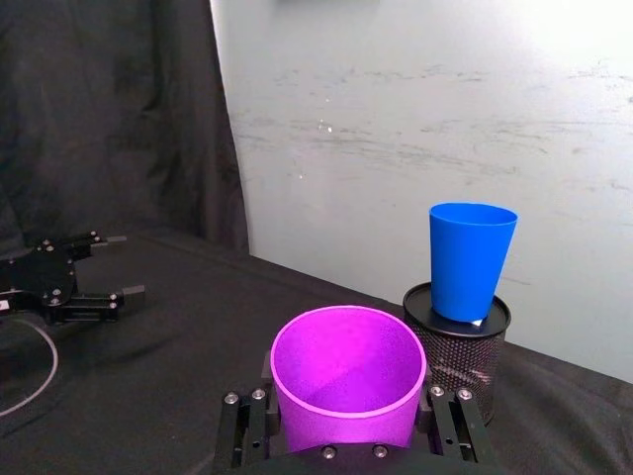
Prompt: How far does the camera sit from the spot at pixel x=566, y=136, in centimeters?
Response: 55.8 centimeters or so.

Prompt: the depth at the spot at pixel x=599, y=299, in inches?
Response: It's roughly 23.3 inches from the lens.

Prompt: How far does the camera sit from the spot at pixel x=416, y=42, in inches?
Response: 25.8 inches or so.

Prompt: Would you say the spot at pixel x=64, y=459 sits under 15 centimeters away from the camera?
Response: no

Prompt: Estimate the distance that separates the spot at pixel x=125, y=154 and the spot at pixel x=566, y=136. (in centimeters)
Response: I get 77.5 centimeters.

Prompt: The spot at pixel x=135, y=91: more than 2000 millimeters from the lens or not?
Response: no

